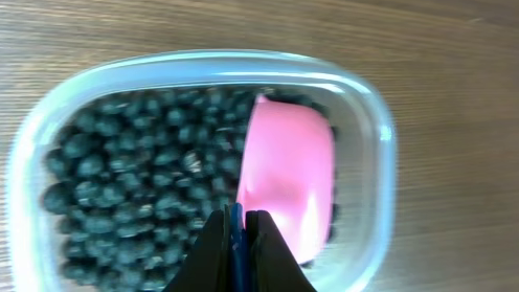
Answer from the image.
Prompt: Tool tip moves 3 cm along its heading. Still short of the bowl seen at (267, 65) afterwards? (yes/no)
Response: yes

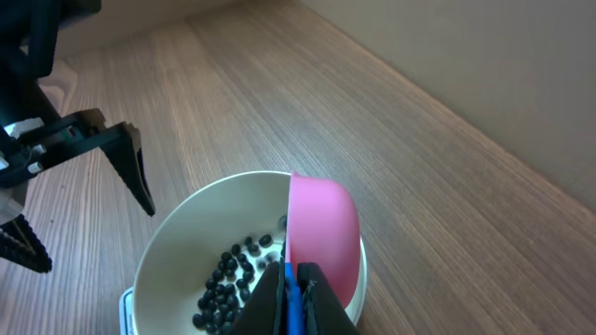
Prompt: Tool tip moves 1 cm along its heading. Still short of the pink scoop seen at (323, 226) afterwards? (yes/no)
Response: yes

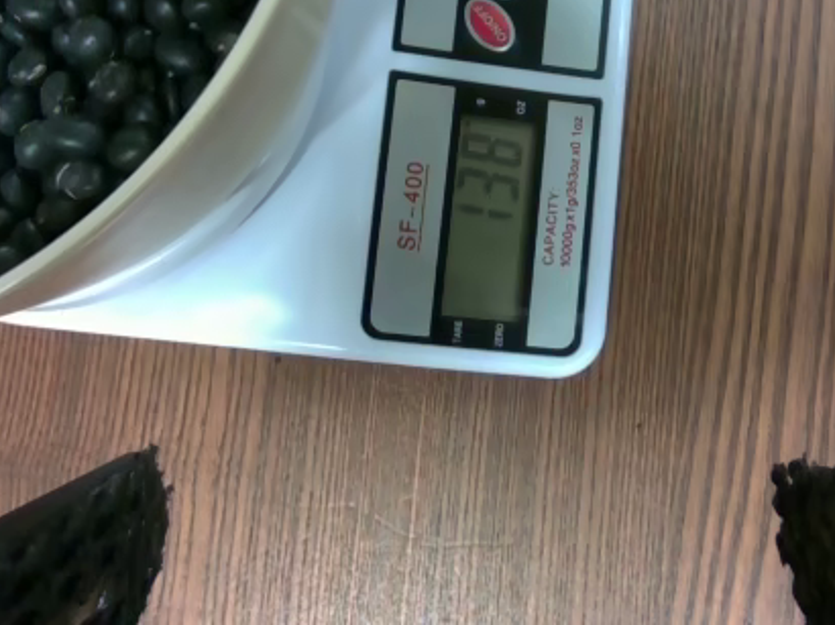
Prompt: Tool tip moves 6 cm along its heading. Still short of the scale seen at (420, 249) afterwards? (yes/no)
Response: yes

